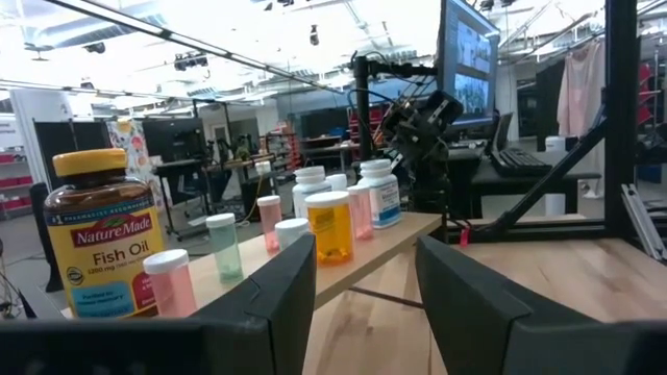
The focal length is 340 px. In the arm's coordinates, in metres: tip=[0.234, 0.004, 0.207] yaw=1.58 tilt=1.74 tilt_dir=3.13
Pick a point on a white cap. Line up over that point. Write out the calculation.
White cap: pixel (163, 261)
Where the gripper would land: below the picture
Gap right in the picture ≈ -0.140 m
Gap up in the picture ≈ 0.119 m
Picture right, in the arm's axes = (cos(yaw), sin(yaw)) = (cos(1.58), sin(1.58)) = (-0.009, 1.000)
Picture up, in the arm's axes = (-sin(yaw), cos(yaw)) = (-1.000, -0.009)
Move = gap right × picture right + gap up × picture up = -0.140 × (-0.009, 1.000) + 0.119 × (-1.000, -0.009) = (-0.118, -0.141) m
Goal = tip + move = (0.234, 0.004) + (-0.118, -0.141) = (0.116, -0.137) m
Distance to move = √((-0.118)² + (-0.141)²) = 0.184 m
Lined up before moving (within 0.02 m)? 0.184 ≥ 0.02, so no
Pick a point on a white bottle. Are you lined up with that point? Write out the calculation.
White bottle: pixel (380, 181)
Where the gripper would land: below the picture
Gap right in the picture ≈ 0.039 m
Gap up in the picture ≈ 0.315 m
Picture right, in the arm's axes = (cos(yaw), sin(yaw)) = (cos(1.58), sin(1.58)) = (-0.009, 1.000)
Picture up, in the arm's axes = (-sin(yaw), cos(yaw)) = (-1.000, -0.009)
Move = gap right × picture right + gap up × picture up = 0.039 × (-0.009, 1.000) + 0.315 × (-1.000, -0.009) = (-0.315, 0.036) m
Goal = tip + move = (0.234, 0.004) + (-0.315, 0.036) = (-0.081, 0.040) m
Distance to move = √((-0.315)² + 0.036²) = 0.317 m
Lined up (within 0.02 m)? 0.317 ≥ 0.02, so no
